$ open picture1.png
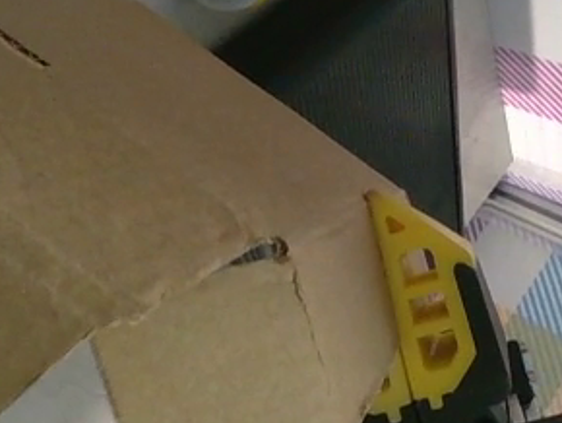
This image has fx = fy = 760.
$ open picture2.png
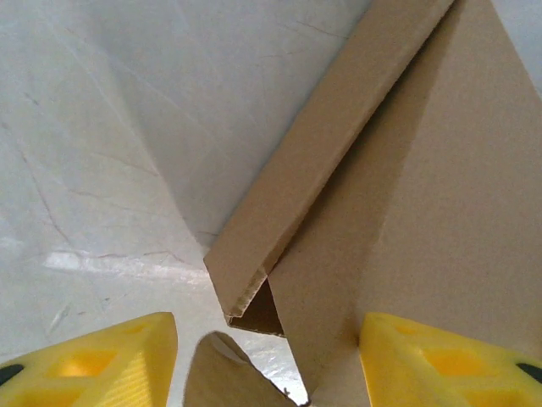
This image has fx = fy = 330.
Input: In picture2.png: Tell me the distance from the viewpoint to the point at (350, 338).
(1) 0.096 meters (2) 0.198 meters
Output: 1
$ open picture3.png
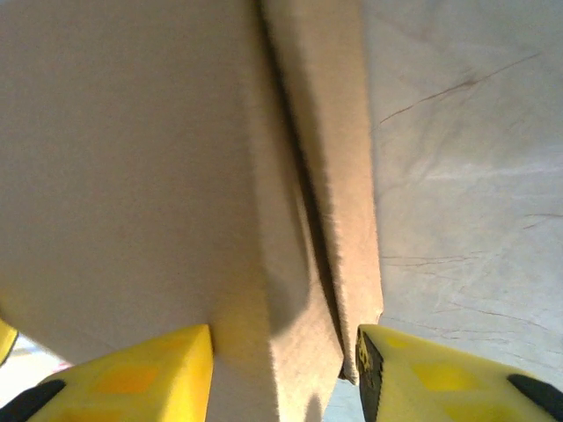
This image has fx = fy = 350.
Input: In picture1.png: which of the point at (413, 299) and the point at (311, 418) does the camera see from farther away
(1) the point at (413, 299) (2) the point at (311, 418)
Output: 1
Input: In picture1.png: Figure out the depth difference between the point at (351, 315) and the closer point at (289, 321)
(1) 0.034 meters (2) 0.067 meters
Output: 1
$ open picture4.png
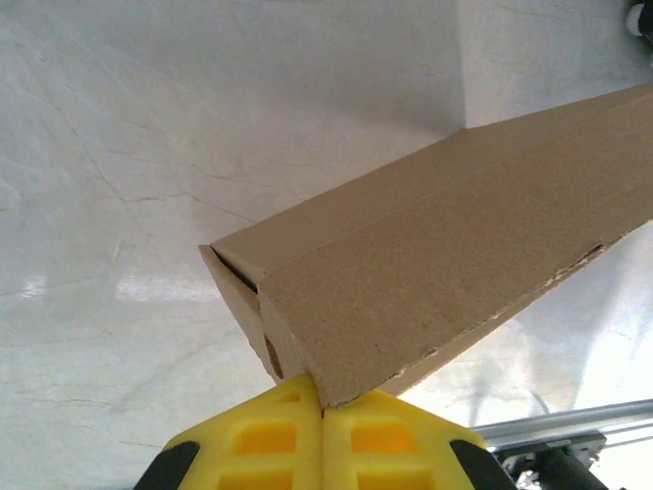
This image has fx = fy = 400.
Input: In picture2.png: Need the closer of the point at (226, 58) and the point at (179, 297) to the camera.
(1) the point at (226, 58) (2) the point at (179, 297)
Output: 1
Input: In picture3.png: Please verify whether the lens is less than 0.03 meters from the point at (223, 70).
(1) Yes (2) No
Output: 2
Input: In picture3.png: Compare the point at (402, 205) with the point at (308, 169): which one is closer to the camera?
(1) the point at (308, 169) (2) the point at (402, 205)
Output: 1
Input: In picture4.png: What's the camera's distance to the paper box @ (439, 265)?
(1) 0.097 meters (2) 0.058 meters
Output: 1
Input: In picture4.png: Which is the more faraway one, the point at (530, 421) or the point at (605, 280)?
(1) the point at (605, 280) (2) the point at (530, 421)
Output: 2
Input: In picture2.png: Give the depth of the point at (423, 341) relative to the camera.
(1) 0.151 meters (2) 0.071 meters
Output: 2
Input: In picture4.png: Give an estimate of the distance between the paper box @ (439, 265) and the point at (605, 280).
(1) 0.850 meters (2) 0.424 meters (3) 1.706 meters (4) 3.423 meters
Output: 2
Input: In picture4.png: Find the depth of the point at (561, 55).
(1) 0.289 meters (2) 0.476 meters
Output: 1
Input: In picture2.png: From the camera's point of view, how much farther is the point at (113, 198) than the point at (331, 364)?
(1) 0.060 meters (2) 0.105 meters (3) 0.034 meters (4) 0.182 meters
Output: 3
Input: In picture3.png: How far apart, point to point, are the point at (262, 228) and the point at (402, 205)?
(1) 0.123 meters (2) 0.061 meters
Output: 2
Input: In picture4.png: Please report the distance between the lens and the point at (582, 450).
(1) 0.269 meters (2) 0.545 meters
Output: 2
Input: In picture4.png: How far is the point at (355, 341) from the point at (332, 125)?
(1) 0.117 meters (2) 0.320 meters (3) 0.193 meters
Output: 3
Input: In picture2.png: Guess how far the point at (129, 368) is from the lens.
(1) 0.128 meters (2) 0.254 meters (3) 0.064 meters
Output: 3
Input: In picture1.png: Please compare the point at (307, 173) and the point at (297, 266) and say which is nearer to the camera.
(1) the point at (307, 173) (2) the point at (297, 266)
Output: 2
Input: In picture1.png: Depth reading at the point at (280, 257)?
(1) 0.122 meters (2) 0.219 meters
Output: 1
